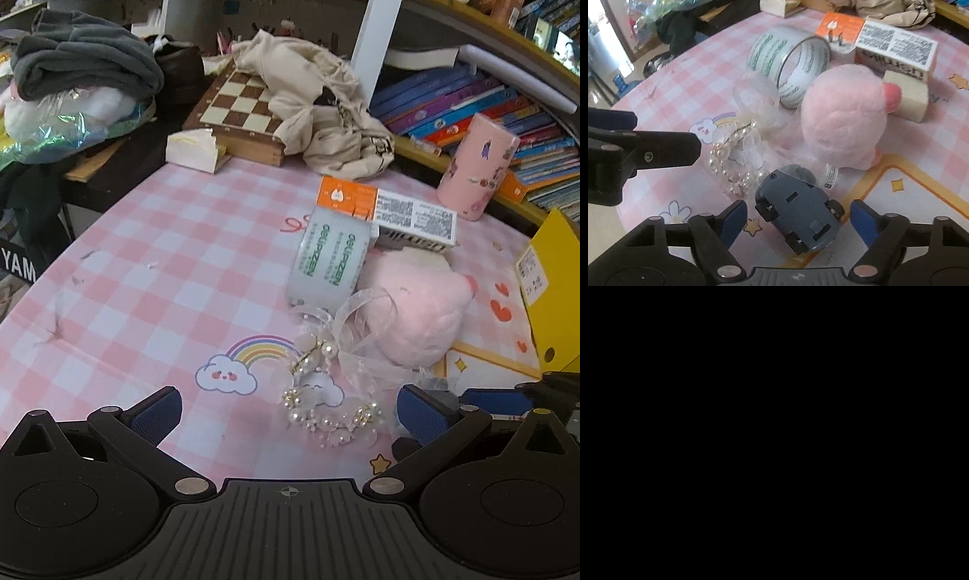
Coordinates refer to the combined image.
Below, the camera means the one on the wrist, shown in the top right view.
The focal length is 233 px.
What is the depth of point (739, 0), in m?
0.422
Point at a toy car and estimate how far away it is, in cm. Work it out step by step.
Pixel: (798, 210)
Edges: (768, 174), (831, 243)
Apparent size = √((831 - 768)² + (243 - 174)²) = 93 px
Real size ≈ 6.4 cm
Depth = focal length · real size / apparent size = 233 · 6.4 / 93 = 16.0 cm
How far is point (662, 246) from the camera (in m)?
0.061
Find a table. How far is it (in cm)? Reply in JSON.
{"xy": [681, 91], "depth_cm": 29.6}
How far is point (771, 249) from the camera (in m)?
0.174
